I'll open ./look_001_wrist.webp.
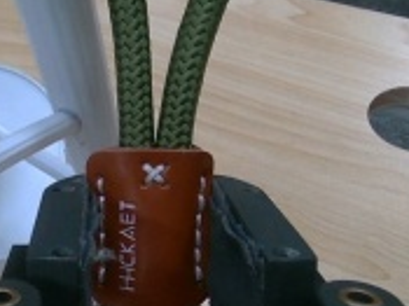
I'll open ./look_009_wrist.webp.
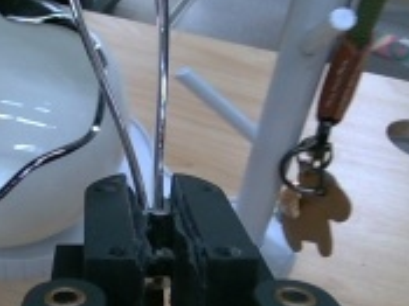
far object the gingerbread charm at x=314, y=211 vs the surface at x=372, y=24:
The gingerbread charm at x=314, y=211.
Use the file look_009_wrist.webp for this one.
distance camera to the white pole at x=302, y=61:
215 mm.
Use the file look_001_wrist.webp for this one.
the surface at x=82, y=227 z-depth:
81 mm.
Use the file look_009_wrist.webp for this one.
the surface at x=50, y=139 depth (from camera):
282 mm.
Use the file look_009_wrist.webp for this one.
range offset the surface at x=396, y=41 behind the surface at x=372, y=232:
1760 mm.
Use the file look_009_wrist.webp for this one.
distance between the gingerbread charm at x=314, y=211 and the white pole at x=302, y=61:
77 mm.
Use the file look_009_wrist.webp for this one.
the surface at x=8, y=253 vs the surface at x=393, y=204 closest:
The surface at x=8, y=253.
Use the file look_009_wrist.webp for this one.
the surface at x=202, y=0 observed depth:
1980 mm.
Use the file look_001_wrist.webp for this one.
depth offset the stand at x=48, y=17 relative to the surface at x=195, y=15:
21 mm.
